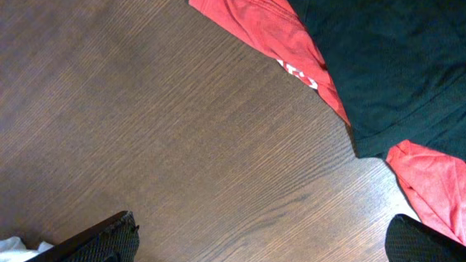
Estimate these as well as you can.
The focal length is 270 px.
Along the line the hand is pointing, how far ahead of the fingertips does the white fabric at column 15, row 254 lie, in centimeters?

17.2 centimeters more.

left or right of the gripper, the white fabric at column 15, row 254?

For the white fabric at column 15, row 254, it's left.

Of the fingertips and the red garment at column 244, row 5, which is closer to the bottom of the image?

The fingertips are closer to the bottom edge than the red garment at column 244, row 5.

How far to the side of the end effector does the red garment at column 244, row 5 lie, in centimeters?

Roughly 2.0 centimeters left.

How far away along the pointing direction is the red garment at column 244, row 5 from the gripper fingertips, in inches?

I'd say 9.6 inches.

